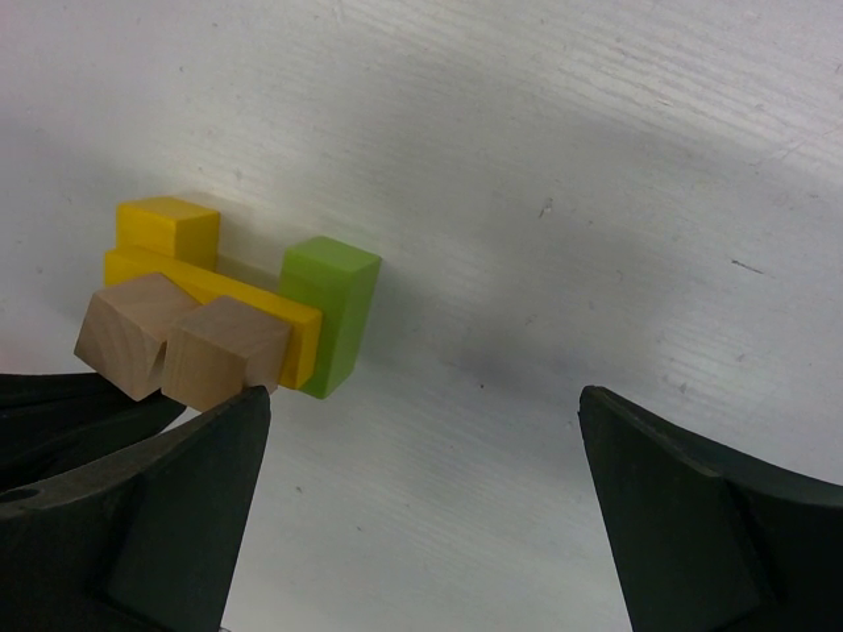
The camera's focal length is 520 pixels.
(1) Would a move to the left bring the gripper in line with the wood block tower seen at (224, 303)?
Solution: Yes
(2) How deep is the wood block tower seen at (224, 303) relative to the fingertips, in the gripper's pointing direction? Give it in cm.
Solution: 2.1
